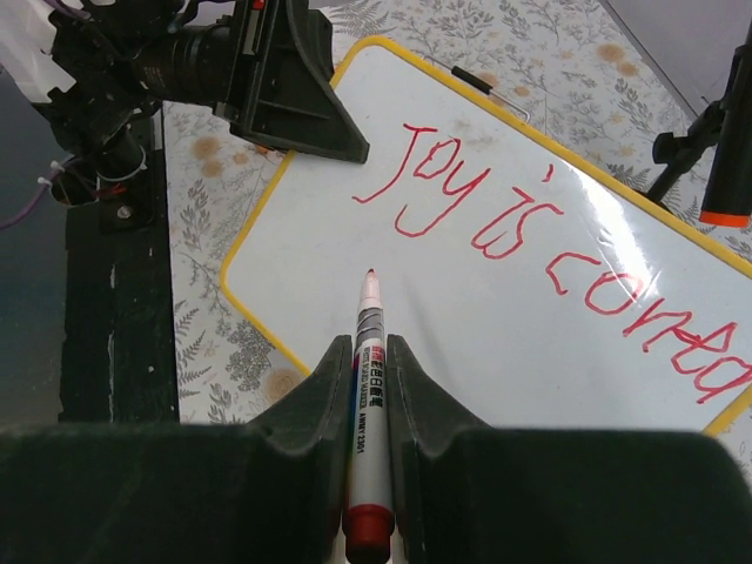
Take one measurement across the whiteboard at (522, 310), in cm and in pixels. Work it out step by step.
Real span ≈ 30.0 cm
Edges: (281, 165), (720, 430)
Span in the image = √((720 - 281)² + (430 - 165)²) = 513 px
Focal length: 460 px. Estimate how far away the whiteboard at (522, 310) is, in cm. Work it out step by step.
Depth = focal length · real span / span in the image = 460 · 30.0 / 513 = 26.9 cm
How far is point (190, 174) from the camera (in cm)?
60.8
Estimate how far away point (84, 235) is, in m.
0.571
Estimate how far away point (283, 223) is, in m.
0.322
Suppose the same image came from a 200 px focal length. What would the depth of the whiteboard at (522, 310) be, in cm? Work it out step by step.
Depth = focal length · real span / span in the image = 200 · 30.0 / 513 = 11.7 cm
